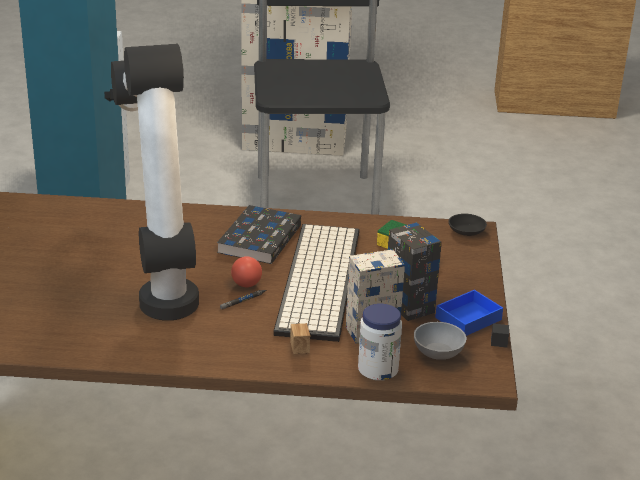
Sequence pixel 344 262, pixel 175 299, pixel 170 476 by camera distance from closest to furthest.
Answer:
pixel 175 299, pixel 344 262, pixel 170 476

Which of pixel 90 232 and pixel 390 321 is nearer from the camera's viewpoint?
pixel 390 321

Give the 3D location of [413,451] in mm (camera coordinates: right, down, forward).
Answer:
(242, 547, 3057)

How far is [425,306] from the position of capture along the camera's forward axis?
7.791 feet

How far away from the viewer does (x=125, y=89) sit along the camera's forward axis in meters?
2.416

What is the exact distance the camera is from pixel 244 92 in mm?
4460

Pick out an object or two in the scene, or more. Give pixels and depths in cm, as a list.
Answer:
- bowl [467,224]: 271.6 cm
- book [259,234]: 260.1 cm

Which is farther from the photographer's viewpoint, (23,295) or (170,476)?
(170,476)

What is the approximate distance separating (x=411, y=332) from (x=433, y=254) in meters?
0.160

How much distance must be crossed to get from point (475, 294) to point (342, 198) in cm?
187.2

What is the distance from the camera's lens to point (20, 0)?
123.13 inches

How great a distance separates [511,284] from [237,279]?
61.68 inches

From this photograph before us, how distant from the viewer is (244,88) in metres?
4.452

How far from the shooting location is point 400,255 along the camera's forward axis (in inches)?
91.88

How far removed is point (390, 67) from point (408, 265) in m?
3.183

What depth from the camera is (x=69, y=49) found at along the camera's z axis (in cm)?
318.7

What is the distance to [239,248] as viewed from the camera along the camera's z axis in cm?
255.5

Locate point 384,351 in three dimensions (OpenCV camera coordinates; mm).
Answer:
(117, 203, 2154)
